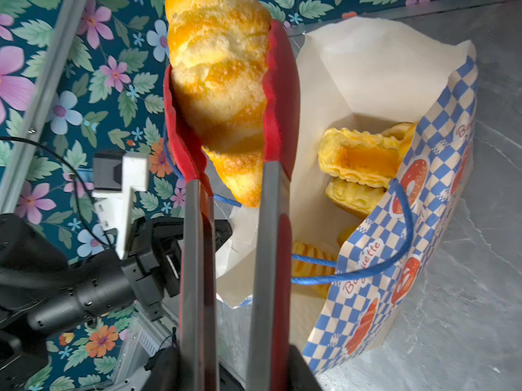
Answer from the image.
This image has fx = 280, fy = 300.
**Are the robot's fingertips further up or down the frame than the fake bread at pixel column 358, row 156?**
Down.

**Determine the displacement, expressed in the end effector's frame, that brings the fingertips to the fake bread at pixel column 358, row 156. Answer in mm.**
Right: 169 mm; down: 26 mm; forward: 282 mm.

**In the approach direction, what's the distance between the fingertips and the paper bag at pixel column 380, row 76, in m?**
About 0.252 m.

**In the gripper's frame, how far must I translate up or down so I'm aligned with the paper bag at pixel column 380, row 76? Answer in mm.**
Up: 66 mm.

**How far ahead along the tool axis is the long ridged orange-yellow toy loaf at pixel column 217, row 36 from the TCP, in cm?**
About 8.6 cm.

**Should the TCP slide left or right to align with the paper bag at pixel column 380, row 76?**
Right.

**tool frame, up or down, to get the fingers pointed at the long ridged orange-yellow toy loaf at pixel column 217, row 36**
Up.

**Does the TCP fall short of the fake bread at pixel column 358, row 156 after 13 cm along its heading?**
Yep.

